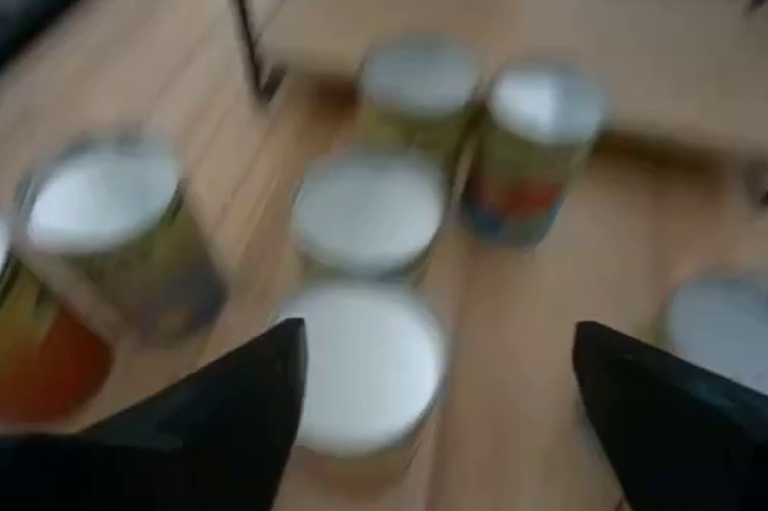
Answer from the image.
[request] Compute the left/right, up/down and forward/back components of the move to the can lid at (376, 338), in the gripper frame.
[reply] left: 0.021 m, then down: 0.030 m, then forward: 0.059 m
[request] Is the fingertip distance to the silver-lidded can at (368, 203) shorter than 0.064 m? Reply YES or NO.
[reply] NO
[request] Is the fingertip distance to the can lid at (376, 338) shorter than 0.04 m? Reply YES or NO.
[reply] NO
